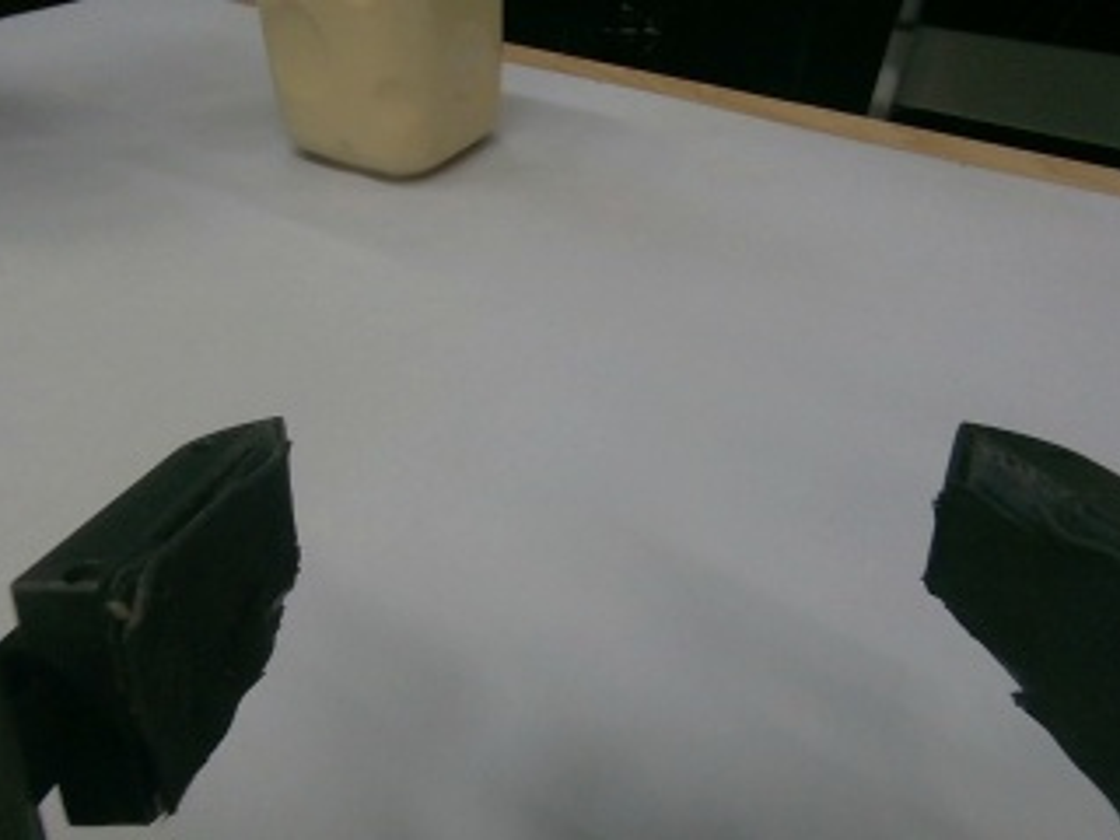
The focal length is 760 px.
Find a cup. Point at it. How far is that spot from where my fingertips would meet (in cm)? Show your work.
Where the fingertips would meet: at (593, 477), depth ~ 11.2 cm
Cup: at (383, 78), depth ~ 29.8 cm
Ahead = object depth - fingertip depth = 29.8 - 11.2 = 18.6 cm
Right of the fingertips ~ -6.8 cm
Down from the fingertips ~ -14.3 cm
Distance = sqrt(ahead**2 + right**2 + down**2) = sqrt(18.6**2 + (-6.8)**2 + (-14.3)**2) = 24.4 cm
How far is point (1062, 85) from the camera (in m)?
1.364
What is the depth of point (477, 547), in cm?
18.4
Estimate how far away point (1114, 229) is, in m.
0.313
